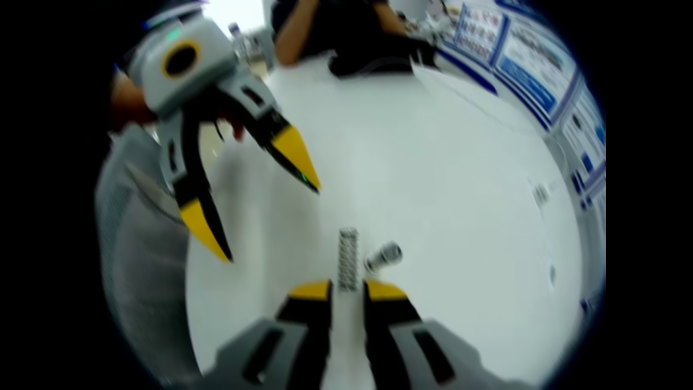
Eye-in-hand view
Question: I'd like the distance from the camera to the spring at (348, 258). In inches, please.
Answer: 5.6 inches.

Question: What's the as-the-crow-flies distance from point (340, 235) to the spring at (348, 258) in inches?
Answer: 0.9 inches.

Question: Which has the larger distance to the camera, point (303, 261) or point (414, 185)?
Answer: Point (414, 185).

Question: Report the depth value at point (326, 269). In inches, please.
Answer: 5.5 inches.

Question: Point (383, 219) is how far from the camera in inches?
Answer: 6.4 inches.

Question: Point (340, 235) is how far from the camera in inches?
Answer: 6.0 inches.

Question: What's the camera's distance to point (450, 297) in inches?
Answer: 5.0 inches.

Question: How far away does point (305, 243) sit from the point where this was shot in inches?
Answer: 5.8 inches.

